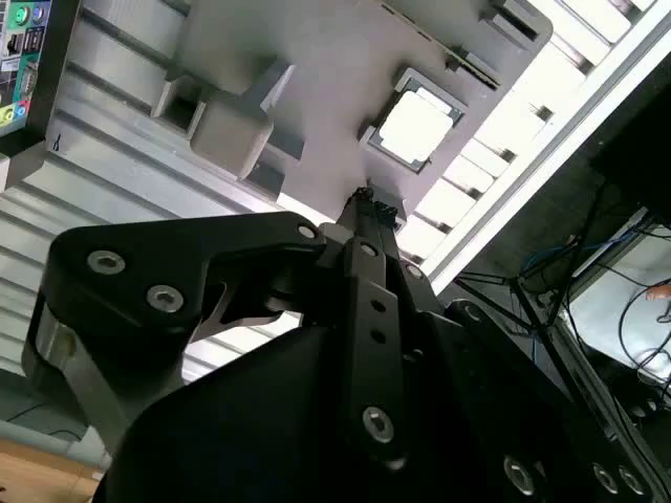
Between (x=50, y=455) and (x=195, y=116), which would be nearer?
(x=195, y=116)

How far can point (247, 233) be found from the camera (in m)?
0.102

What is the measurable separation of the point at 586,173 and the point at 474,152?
1122 millimetres

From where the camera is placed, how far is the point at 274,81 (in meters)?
0.241

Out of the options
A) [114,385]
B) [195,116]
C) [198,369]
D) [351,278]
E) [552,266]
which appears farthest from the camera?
[552,266]

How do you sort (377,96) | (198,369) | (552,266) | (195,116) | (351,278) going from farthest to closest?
(552,266), (198,369), (377,96), (195,116), (351,278)

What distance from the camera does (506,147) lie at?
0.331 metres

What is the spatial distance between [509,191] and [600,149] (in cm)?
107.8

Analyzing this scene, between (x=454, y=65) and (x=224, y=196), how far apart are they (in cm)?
20.8

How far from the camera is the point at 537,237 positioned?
4.480ft

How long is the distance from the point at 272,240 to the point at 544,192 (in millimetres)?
1361

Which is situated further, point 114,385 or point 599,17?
point 599,17

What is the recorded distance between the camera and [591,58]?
295 mm

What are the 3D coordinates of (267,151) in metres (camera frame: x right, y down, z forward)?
(-0.052, -0.077, 0.328)

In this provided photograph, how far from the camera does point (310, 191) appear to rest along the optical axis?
0.348 m

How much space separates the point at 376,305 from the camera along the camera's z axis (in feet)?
0.316

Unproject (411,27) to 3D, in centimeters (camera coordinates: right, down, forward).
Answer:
(5.3, -15.0, 28.0)

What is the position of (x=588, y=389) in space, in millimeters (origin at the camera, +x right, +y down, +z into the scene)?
(667, 366, 1077)

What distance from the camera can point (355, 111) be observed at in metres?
0.311

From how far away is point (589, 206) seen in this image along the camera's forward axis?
1299mm

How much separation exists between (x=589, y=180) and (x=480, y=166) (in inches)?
44.50

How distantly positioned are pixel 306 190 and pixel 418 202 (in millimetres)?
95

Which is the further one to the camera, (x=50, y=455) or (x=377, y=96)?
(x=50, y=455)
